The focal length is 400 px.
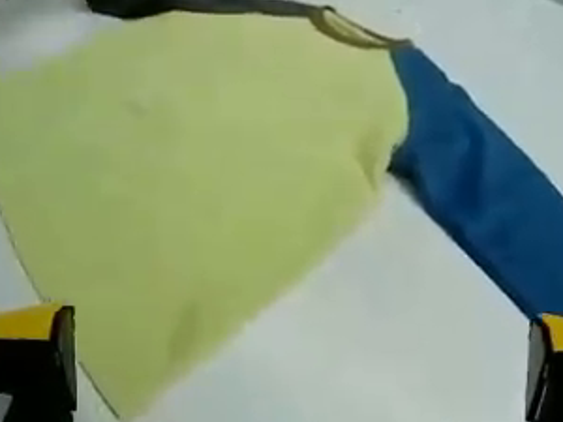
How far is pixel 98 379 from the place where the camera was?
0.17 meters

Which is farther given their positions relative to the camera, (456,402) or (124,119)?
(124,119)

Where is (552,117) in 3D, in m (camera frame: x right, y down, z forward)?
(0.299, -0.090, 0.355)

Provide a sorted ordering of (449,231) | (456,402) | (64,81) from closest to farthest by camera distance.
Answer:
(456,402) < (449,231) < (64,81)

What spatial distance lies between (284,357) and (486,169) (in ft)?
0.71

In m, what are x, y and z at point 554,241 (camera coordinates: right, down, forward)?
(0.198, 0.032, 0.243)

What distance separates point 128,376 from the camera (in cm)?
17.5

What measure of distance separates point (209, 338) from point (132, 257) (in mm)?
67

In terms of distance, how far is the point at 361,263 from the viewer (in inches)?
9.10

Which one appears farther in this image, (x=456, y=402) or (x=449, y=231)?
(x=449, y=231)

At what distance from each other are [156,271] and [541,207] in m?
0.28

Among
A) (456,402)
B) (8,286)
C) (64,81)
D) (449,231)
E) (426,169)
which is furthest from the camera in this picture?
(64,81)

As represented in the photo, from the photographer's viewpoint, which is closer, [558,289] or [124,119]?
[558,289]

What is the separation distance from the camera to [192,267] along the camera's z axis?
22.0 centimetres

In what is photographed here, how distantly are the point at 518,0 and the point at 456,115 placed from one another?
0.60 m

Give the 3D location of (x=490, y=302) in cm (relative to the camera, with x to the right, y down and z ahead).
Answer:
(12.4, 6.1, 21.3)

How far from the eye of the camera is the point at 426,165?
0.28 m

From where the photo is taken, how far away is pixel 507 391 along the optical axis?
0.18 metres

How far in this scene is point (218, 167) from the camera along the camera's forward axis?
0.898 ft

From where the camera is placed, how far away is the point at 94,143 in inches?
11.01

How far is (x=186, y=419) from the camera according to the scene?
0.17m

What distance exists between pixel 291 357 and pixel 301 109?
0.21 meters

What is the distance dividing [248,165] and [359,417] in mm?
179
